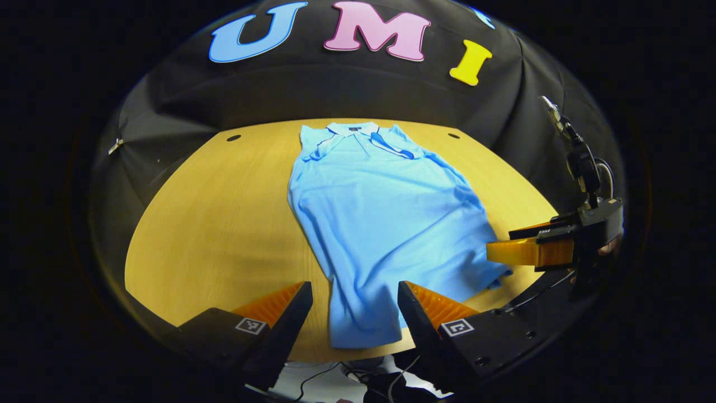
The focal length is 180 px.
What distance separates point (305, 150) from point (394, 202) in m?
0.242

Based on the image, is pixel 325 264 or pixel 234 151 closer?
pixel 325 264

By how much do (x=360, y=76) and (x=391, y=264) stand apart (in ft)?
2.068

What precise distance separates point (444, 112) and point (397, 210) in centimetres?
66.6

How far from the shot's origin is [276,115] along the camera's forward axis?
20.99 inches

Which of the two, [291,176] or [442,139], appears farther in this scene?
[442,139]

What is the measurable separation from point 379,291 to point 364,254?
54 mm

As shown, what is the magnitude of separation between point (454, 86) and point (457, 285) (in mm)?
787

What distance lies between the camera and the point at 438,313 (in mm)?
85

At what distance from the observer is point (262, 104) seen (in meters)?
0.475

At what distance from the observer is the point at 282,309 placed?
9.1 centimetres

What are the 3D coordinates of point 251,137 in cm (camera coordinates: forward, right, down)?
(45.6, -33.0, -24.7)

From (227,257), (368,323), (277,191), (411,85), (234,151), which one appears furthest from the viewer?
(411,85)

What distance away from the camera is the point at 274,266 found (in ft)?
0.607

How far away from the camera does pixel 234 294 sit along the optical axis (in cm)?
14.6

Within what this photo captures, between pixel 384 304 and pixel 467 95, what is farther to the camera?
pixel 467 95

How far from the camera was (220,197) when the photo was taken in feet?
0.844

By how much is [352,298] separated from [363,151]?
13.80 inches

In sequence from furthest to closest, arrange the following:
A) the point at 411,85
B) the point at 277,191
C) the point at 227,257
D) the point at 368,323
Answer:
the point at 411,85
the point at 277,191
the point at 227,257
the point at 368,323

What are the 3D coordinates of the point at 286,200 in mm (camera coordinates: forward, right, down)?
(266, -110, -10)

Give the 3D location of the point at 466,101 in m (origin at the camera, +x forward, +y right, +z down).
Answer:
(0.551, 0.487, -0.532)

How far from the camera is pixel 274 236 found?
0.708 feet

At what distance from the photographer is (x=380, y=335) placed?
5.24 inches
